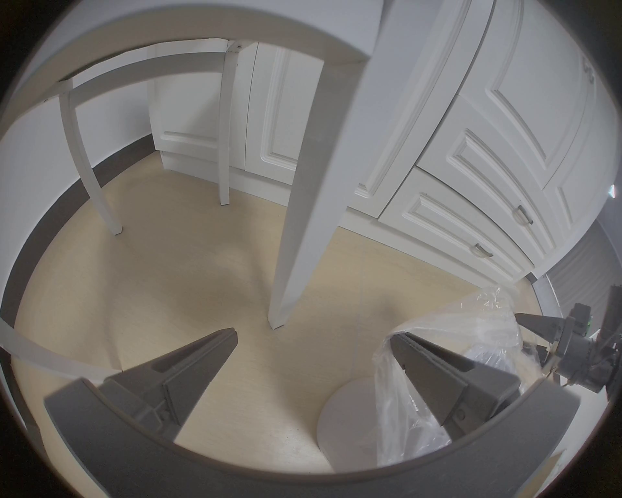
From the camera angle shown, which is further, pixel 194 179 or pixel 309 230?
pixel 194 179

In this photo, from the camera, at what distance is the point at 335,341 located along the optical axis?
12.22 inches

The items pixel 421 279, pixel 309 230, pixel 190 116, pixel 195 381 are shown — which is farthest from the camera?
pixel 421 279

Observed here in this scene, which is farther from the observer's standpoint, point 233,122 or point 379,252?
point 379,252

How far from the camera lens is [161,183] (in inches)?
17.45

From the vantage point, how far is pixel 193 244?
0.353 meters

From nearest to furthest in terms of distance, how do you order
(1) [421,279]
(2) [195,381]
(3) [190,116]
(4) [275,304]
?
(2) [195,381]
(4) [275,304]
(3) [190,116]
(1) [421,279]

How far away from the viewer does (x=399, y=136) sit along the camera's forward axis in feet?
0.933

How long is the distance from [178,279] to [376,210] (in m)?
0.511

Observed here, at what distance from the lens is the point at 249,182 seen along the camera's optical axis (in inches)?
18.65

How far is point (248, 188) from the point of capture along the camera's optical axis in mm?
492

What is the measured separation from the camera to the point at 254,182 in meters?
0.469

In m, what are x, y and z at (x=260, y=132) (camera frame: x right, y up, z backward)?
(-0.121, 0.282, -0.345)

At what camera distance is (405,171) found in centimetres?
33.5

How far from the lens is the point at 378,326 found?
13.88 inches

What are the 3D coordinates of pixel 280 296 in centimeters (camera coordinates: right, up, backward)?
(-3.3, -5.0, -17.4)

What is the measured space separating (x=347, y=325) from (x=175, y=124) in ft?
2.375

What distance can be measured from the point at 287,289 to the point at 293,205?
84 millimetres

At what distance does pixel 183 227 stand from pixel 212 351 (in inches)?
16.91

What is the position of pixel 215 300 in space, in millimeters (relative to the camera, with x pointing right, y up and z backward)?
(-187, -99, -297)

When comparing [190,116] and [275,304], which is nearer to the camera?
[275,304]

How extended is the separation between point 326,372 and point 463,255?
566 mm

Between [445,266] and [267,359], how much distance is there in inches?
25.65
